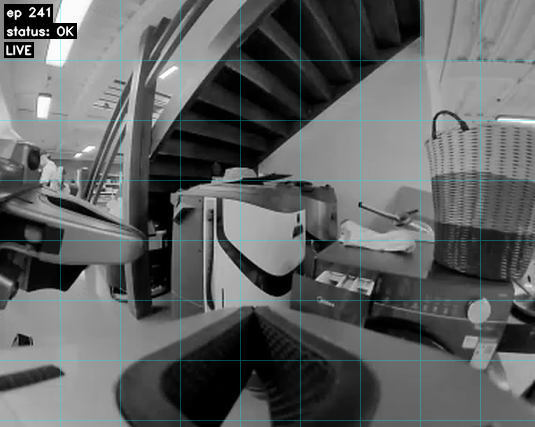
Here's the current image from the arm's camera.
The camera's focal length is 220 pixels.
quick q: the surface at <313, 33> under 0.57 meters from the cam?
No.
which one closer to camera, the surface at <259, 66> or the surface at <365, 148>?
The surface at <259, 66>.
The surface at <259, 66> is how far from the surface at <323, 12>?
0.58 meters.
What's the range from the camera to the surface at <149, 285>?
1.52 meters.
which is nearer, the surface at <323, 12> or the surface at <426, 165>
The surface at <323, 12>.
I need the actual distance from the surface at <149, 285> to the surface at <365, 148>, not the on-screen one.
2.18 meters.
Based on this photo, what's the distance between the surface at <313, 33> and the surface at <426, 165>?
1.39 meters.
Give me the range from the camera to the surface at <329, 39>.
1.19 meters.
